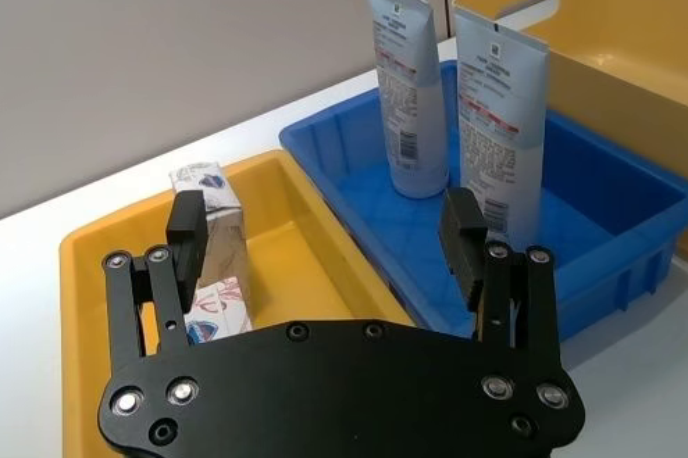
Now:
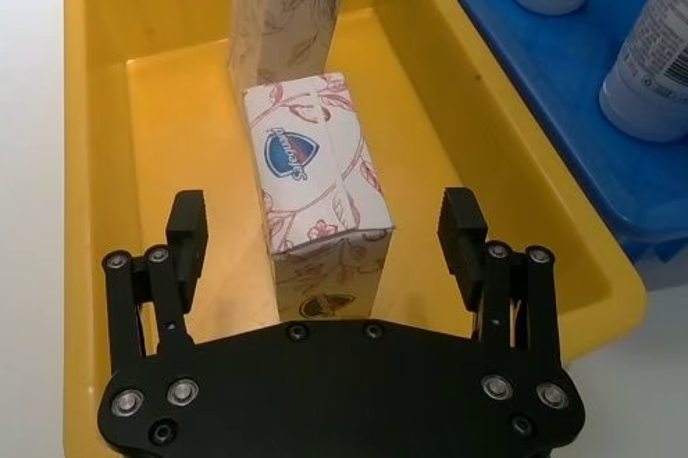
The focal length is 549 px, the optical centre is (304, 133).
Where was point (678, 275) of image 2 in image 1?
hidden
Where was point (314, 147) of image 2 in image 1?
[215, 328]
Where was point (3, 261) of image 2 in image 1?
out of view
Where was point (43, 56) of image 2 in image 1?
[47, 309]
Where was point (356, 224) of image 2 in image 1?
hidden
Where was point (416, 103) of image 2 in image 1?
[331, 287]
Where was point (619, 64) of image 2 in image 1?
hidden
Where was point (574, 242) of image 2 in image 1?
hidden
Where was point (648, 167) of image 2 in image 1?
hidden
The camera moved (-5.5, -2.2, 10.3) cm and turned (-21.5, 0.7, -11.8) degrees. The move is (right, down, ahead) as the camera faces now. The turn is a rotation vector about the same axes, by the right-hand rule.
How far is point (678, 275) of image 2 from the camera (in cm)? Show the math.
In image 1: hidden, so can't triangulate
Depth ≈ 23.9 cm
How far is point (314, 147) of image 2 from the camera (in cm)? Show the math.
In image 1: (215, 328)
Lens distortion: small
Without the rotation = (215, 328) rotated by (21.5, -0.7, 11.8) degrees = (197, 94)
Parallax in x = 197 − 314 = -117 px
Pixels from centre = 197 − 304 = -107 px
Depth = (focal length × move right − pixels from centre × move ahead) ÷ parallax = (549 × (-5.5) − (-107) × 10.3) ÷ (-117) = (-3019.5 − (-1102.1)) ÷ (-117) = -1917.4 ÷ (-117) = 16.4 cm
